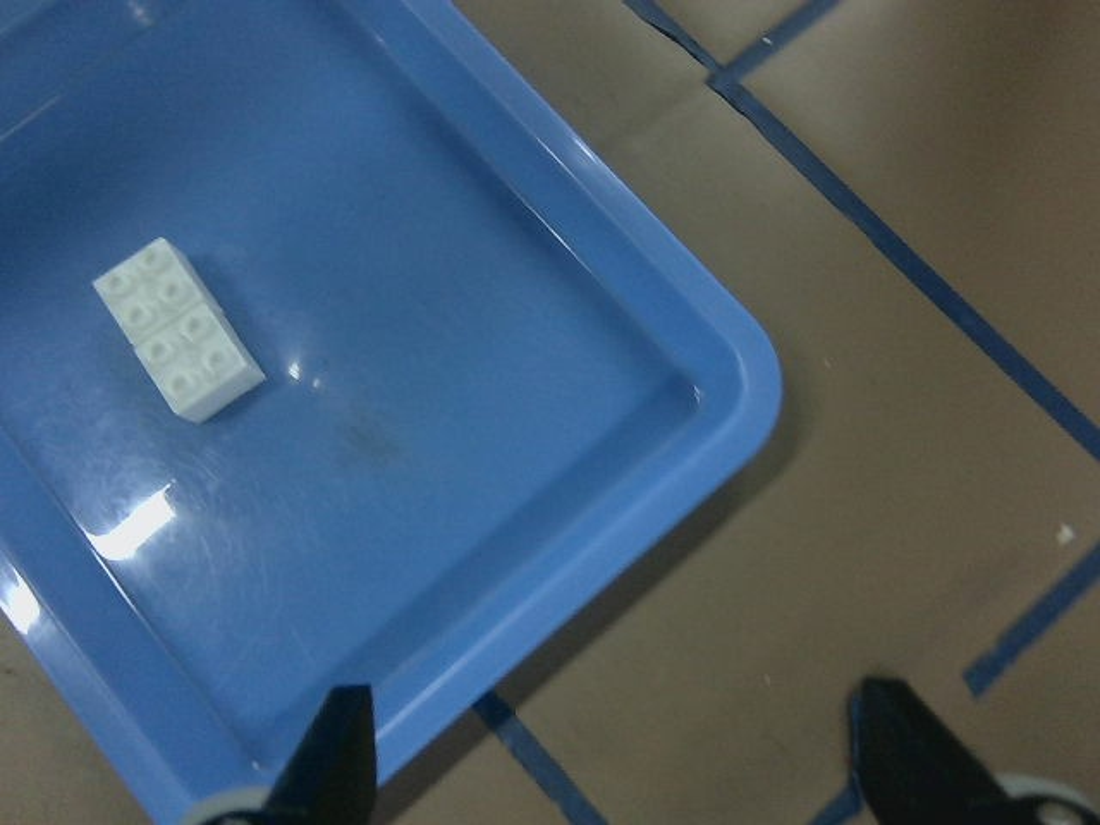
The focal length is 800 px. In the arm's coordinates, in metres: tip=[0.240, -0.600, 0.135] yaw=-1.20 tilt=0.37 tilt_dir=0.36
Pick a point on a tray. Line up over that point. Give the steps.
Tray: at (513, 378)
Where the gripper would land: (589, 664)
Offset right in the picture ≈ -0.027 m
Offset up in the picture ≈ 0.108 m
Picture right, in the arm's axes = (cos(yaw), sin(yaw)) = (cos(-1.20), sin(-1.20)) = (0.362, -0.932)
Picture up, in the arm's axes = (-sin(yaw), cos(yaw)) = (0.932, 0.362)
Move = offset right · picture right + offset up · picture up = -0.027 · (0.362, -0.932) + 0.108 · (0.932, 0.362) = (0.091, 0.064) m
Goal = tip + move = (0.240, -0.600) + (0.091, 0.064) = (0.331, -0.536) m
Distance to move = √(0.091² + 0.064²) = 0.111 m
Lined up before moving (within 0.02 m)? 0.111 ≥ 0.02, so no
